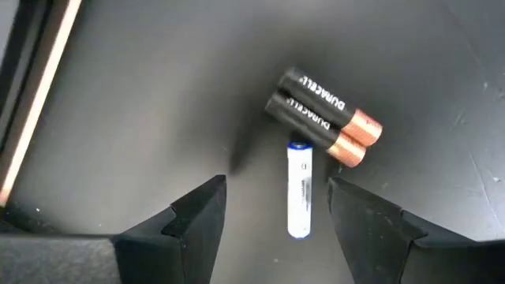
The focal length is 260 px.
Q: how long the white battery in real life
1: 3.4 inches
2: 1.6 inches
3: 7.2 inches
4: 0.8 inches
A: 2
